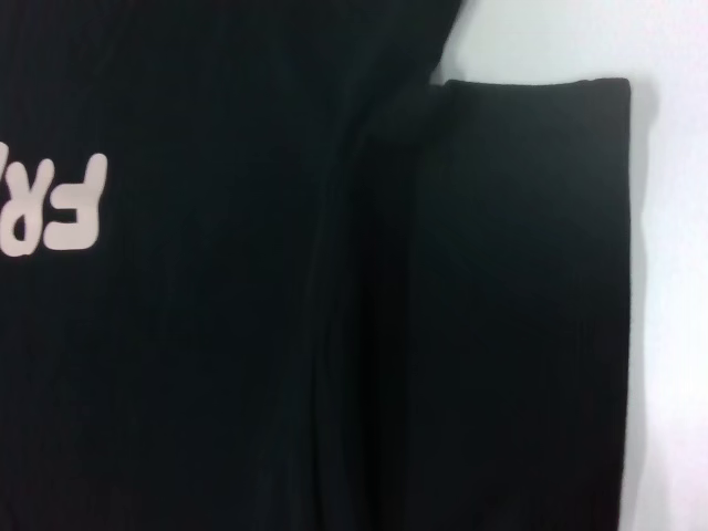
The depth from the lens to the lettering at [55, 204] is 32.9 cm.
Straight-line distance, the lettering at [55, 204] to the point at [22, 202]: 2.4 cm.
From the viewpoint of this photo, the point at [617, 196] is 21.4 cm away.
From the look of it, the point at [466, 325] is 22.7 cm from the camera.
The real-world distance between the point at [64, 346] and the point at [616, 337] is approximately 23.7 cm.
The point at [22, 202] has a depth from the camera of 34.0 cm.
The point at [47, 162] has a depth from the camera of 33.8 cm.
